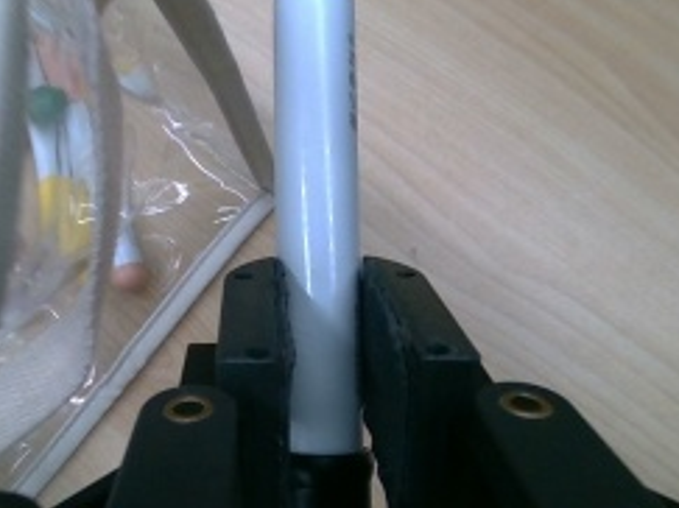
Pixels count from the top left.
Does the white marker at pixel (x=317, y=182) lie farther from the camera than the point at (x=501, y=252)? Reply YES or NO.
NO
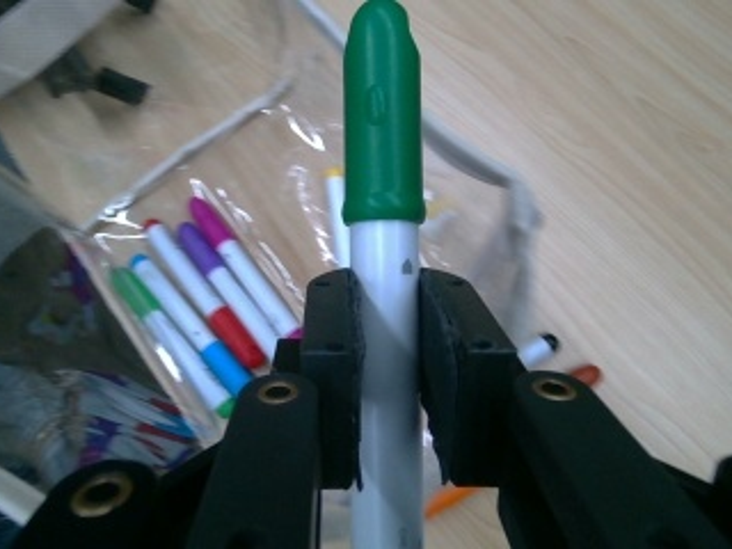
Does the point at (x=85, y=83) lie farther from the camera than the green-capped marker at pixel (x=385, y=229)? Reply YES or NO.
YES
